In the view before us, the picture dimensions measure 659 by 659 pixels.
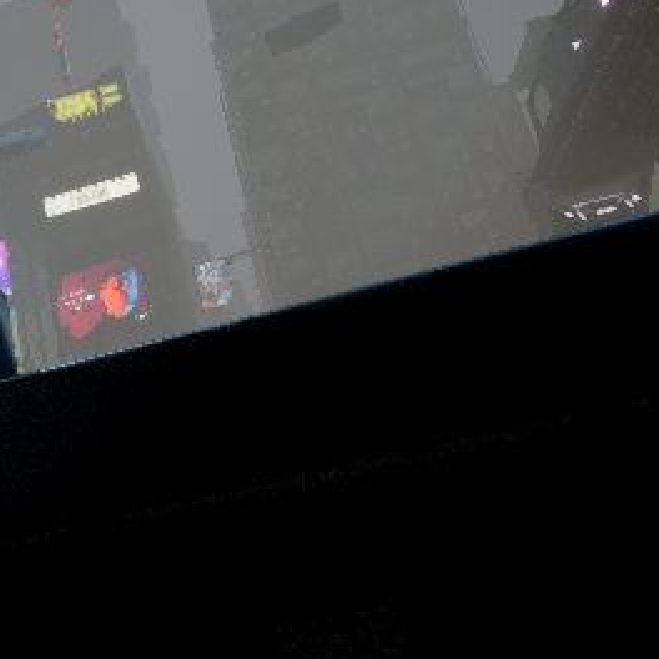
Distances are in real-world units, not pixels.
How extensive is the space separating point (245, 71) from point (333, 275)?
1759cm

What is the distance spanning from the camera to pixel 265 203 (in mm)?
58722

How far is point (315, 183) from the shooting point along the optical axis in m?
60.9

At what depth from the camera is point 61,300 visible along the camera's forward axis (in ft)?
183

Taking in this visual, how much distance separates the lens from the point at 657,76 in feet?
102

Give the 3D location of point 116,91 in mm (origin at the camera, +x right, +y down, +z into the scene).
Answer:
(-17185, -19169, 62976)

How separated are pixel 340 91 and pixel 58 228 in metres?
24.0

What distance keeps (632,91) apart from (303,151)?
106 ft

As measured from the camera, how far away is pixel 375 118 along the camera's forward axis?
62450 mm

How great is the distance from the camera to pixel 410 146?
61659mm

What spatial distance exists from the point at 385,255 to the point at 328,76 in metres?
16.9

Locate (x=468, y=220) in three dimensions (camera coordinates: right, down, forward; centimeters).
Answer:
(883, -728, 5818)

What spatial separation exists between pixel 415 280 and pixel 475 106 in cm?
6384

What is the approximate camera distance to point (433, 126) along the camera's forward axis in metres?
60.4

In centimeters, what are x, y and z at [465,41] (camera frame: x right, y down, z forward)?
(941, -2134, 6437)

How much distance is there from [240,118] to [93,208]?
42.4 ft

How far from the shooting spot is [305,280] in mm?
56801

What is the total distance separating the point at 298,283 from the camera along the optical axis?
186 feet
